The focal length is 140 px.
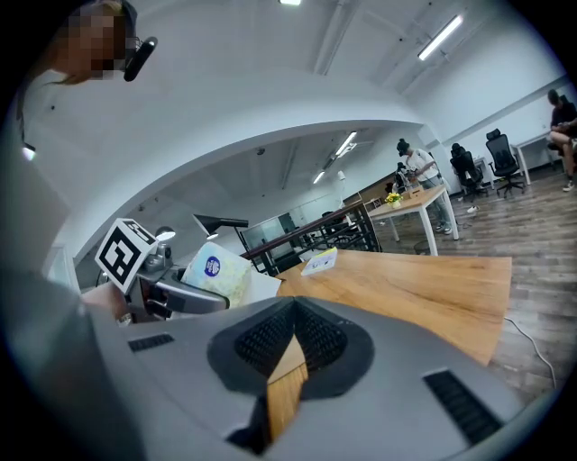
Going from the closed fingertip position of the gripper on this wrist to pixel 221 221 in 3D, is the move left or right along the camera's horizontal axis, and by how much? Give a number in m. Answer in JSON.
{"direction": "left", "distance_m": 0.400}

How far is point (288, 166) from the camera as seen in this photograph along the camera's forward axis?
4.899 m

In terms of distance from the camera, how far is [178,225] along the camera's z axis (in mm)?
4901

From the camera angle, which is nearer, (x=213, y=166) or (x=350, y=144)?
(x=213, y=166)

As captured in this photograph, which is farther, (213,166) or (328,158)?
(328,158)

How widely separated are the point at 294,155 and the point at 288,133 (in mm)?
3094

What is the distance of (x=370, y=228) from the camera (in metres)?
1.544

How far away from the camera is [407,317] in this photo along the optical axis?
0.632ft

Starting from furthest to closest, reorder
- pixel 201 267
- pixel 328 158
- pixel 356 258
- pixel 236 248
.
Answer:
pixel 236 248
pixel 328 158
pixel 356 258
pixel 201 267

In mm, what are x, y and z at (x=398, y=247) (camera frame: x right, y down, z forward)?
(1879, 302, 2075)

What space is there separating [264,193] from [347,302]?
21.977ft

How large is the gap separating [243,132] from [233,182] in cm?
376.7

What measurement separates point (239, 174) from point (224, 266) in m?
4.893

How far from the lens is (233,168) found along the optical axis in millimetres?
3899

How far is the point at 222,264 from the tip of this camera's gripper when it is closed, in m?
0.106

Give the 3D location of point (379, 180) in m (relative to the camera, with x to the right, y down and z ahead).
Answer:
(3.291, -1.897, 4.530)

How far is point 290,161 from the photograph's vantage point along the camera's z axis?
456.1cm

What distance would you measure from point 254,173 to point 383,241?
179.42 inches

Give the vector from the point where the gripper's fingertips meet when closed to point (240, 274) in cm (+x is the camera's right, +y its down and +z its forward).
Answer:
(-6.4, 0.7, 6.9)

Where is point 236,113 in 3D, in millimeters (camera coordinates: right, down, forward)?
(-667, -1393, 1272)

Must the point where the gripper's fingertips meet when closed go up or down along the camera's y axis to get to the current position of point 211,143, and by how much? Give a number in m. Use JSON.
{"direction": "up", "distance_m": 0.981}

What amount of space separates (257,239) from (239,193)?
7.738 feet

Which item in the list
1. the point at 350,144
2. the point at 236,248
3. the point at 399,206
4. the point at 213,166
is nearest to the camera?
the point at 399,206

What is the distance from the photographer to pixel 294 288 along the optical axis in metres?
0.607

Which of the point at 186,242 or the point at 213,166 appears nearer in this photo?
the point at 213,166

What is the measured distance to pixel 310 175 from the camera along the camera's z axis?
6.287 meters

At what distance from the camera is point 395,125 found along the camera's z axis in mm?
2007
